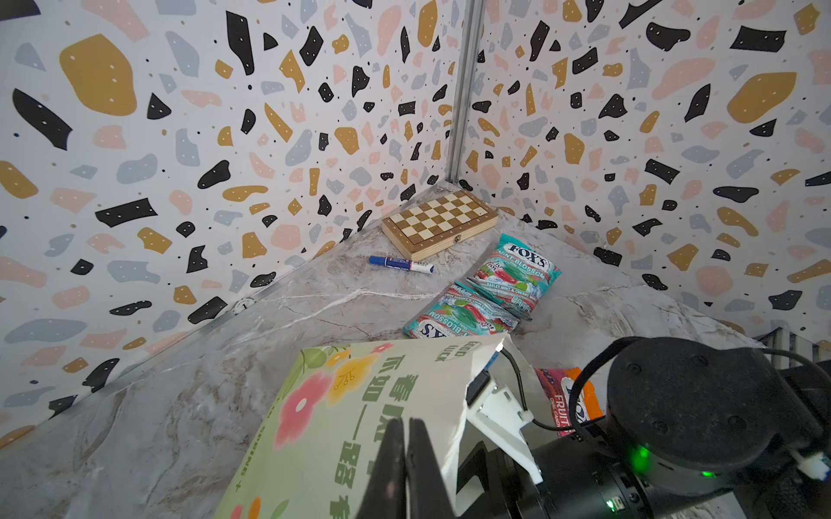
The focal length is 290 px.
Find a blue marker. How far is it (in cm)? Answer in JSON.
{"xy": [391, 262], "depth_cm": 57.7}
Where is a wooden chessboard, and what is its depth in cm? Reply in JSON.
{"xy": [451, 219], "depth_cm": 64.8}
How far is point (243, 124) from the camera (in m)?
0.406
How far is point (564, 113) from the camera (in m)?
0.603
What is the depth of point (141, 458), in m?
0.359
